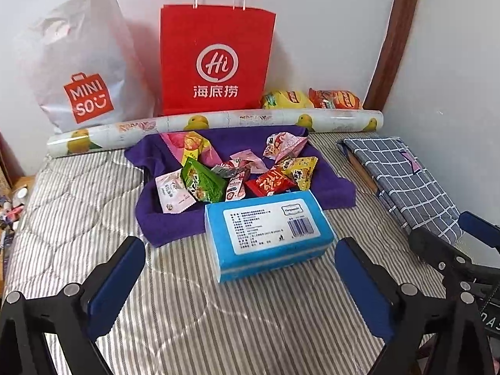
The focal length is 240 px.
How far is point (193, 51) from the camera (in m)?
0.419
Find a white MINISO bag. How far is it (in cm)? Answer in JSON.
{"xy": [84, 68], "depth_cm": 34.1}
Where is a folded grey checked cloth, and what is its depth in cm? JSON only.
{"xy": [403, 182], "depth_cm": 45.2}
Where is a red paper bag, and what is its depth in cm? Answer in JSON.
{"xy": [214, 57], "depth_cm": 44.0}
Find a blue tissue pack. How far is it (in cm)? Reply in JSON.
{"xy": [267, 236], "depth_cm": 27.9}
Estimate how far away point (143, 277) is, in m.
0.275
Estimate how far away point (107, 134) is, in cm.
41.8
